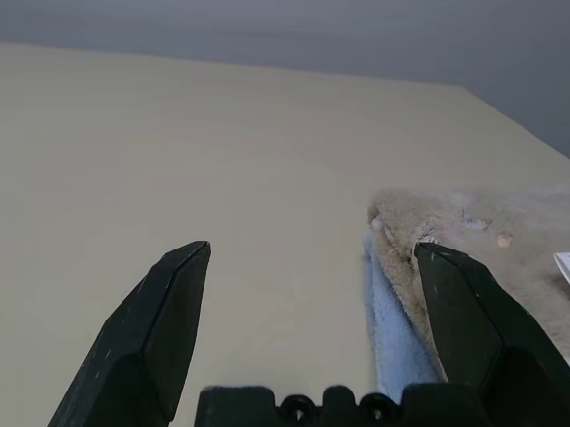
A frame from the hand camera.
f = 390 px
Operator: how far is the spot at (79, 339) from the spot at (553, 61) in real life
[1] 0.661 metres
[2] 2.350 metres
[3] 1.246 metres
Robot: 3
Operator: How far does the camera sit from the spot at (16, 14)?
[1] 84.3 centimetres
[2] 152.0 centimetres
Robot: 1
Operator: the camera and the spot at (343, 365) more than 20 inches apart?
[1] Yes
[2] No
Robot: 2
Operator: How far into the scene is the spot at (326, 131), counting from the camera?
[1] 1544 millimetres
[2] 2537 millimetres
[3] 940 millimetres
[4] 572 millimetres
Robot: 4
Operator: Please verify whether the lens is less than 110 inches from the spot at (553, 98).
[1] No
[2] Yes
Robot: 2
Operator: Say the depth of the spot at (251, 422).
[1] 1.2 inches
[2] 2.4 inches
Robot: 2
